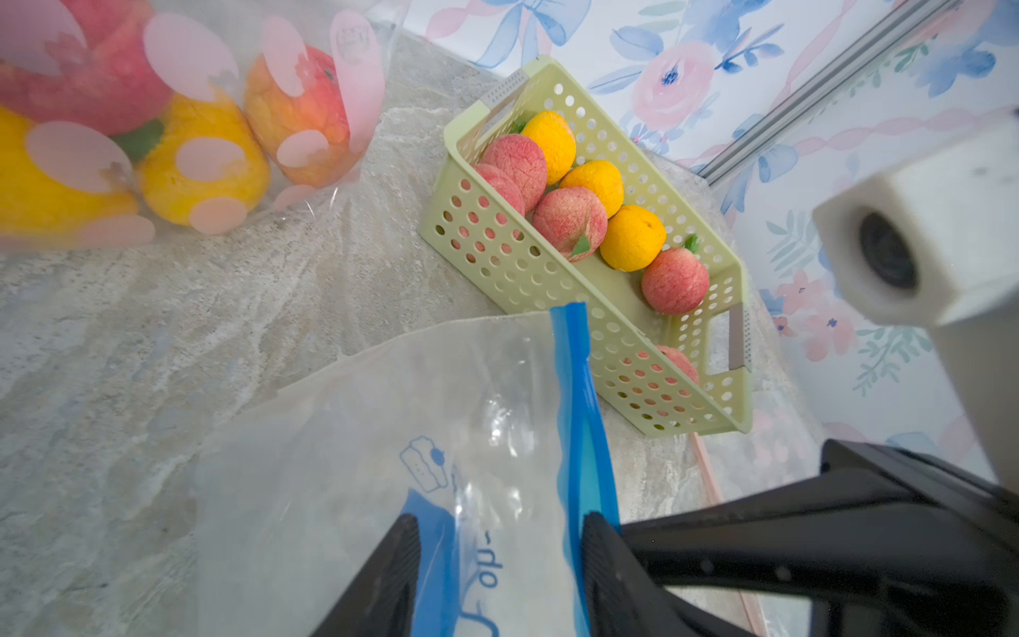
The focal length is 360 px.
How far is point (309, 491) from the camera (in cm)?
17.9
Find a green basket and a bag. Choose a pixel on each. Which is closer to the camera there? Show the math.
Green basket: pixel (472, 226), depth ≈ 24.6 cm
Bag: pixel (186, 113), depth ≈ 13.0 cm
Comparison: 13.0 < 24.6
Answer: bag
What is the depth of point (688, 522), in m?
0.093
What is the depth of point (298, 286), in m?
0.216
